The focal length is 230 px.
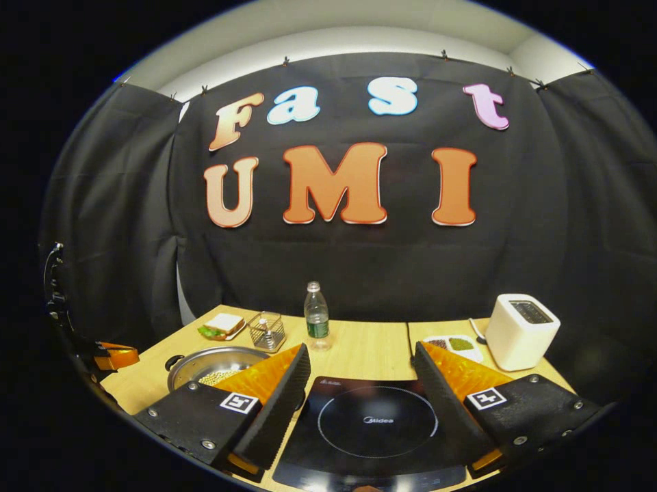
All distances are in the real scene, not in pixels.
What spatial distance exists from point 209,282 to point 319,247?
1.784 feet

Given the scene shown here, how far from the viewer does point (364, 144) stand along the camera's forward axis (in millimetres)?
651

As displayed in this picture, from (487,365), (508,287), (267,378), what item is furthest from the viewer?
(508,287)

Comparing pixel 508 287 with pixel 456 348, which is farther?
pixel 508 287

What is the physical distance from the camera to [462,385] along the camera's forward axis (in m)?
0.069

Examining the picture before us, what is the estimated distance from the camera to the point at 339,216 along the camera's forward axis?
0.716 meters

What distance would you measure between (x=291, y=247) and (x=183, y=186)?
22.86 inches

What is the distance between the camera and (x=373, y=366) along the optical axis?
0.456 meters

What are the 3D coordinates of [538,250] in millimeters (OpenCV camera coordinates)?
(788, 13, 538)

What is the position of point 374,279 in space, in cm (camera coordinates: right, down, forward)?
(15.5, 13.0, 71.9)

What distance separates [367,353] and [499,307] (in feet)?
1.246

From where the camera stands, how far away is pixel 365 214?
691mm

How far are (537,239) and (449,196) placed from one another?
16.58 inches

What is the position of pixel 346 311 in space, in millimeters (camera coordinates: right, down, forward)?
(62, 273, 762)

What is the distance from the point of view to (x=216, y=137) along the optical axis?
2.376ft

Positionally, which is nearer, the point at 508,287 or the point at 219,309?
the point at 508,287

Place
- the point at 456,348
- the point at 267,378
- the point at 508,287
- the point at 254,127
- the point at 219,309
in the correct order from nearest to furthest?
1. the point at 267,378
2. the point at 456,348
3. the point at 508,287
4. the point at 254,127
5. the point at 219,309

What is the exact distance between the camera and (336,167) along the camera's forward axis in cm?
68.8

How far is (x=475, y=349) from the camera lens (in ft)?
1.355

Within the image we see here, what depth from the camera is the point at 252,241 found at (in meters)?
0.800

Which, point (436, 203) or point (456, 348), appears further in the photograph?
point (436, 203)

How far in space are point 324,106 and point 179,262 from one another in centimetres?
93.7

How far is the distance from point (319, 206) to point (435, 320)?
62.5cm
